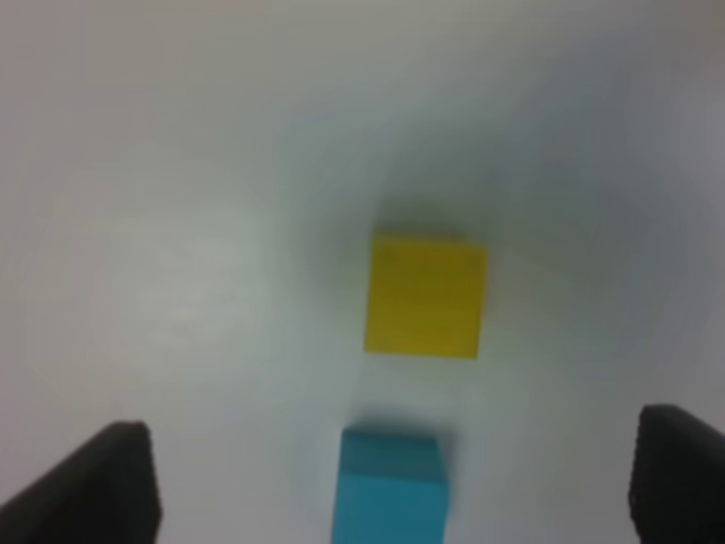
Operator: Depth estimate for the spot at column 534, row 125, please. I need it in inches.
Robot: Approx. 10.6 in.
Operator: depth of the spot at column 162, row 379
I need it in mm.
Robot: Approx. 275 mm.
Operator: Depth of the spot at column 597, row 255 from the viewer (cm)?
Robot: Approx. 27.6 cm.
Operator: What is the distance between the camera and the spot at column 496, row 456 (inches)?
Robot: Approx. 11.2 in.
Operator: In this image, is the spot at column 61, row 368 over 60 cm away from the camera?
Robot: No.
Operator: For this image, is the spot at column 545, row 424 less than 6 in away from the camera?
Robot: No.
